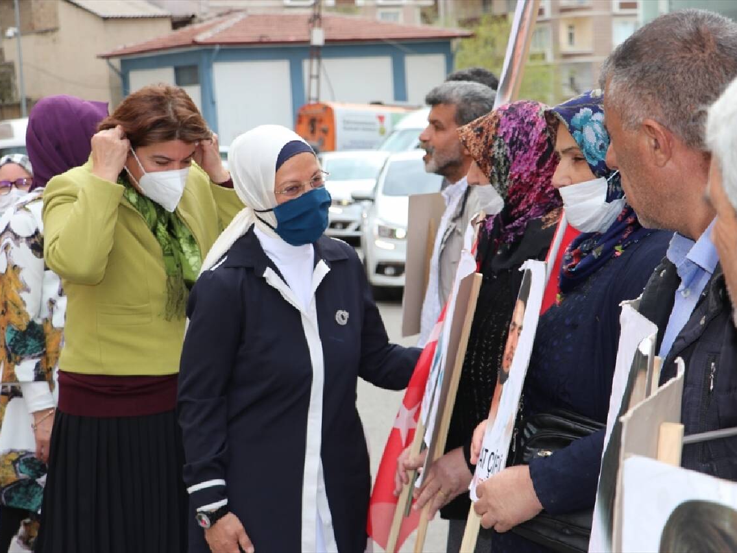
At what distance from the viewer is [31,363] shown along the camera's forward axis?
12.9 ft

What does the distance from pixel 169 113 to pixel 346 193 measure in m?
12.8

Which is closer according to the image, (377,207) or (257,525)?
(257,525)

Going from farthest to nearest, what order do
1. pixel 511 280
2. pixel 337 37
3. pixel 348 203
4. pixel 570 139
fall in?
pixel 337 37 → pixel 348 203 → pixel 511 280 → pixel 570 139

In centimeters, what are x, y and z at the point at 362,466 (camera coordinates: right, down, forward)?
(-2, 58, 315)

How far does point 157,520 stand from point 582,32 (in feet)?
215

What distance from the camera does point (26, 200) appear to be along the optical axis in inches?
158

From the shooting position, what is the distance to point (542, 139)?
3234 mm

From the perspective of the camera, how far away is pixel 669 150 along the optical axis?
192 cm

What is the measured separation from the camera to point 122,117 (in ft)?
11.6

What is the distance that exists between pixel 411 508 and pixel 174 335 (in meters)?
1.03

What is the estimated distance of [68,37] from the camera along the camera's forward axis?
37.7 m

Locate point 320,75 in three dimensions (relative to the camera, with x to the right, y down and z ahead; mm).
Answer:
(-2005, -8440, 43227)

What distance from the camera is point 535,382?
8.33 feet

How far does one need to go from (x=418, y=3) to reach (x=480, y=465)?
66.8m

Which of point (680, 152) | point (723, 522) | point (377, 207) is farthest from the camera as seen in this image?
point (377, 207)

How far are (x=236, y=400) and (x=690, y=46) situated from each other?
1626 mm

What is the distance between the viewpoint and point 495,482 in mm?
2363

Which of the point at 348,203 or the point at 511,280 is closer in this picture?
the point at 511,280

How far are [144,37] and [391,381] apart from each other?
133 feet

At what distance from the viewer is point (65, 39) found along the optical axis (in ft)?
122

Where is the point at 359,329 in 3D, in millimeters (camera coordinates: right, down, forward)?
(-29, 162, 3158)

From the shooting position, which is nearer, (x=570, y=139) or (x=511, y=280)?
(x=570, y=139)
